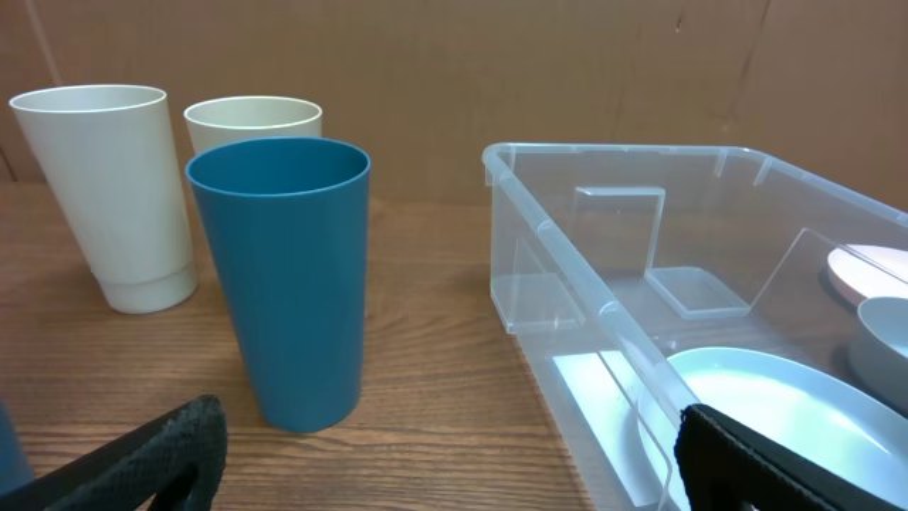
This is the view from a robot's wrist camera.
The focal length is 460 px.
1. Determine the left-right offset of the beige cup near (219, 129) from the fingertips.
Probably 14.5 cm to the left.
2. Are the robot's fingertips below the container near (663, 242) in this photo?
Yes.
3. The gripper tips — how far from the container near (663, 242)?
Around 42.1 cm to the container near (663, 242).
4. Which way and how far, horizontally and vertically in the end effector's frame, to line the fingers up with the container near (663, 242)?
Move the gripper 20.7 cm to the right and 11.6 cm down.
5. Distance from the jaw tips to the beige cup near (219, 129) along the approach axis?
21.7 cm ahead.
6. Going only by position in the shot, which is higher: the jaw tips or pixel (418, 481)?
The jaw tips are higher in the shot.
